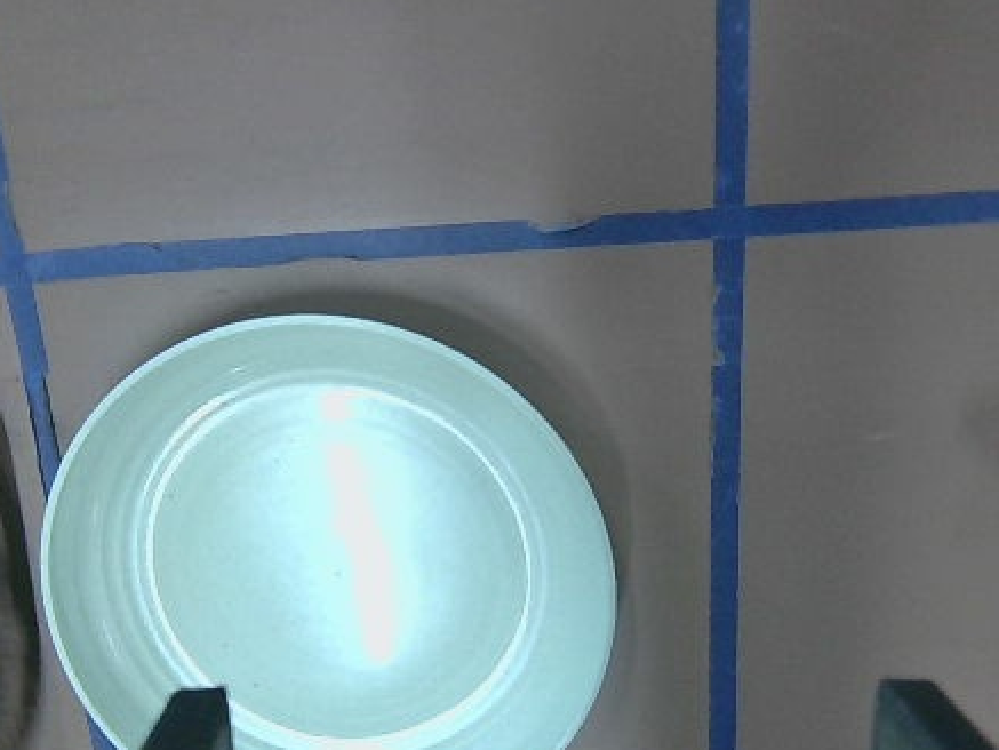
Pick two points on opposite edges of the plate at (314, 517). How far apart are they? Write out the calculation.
Physical span ≈ 19.5 cm
Opposite edges: (84, 423), (574, 730)
Span in the image = √((574 - 84)² + (730 - 423)²) = 578 px
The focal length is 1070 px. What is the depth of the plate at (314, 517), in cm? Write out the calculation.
Distance from the camera = focal length × physical span / span in the image = 1070 × 19.5 / 578 = 36.1 cm
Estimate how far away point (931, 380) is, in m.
0.349
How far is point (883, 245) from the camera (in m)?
0.337
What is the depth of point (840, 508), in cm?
36.5
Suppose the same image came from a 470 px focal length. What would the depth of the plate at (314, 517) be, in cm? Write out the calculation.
Distance from the camera = focal length × physical span / span in the image = 470 × 19.5 / 578 = 15.9 cm
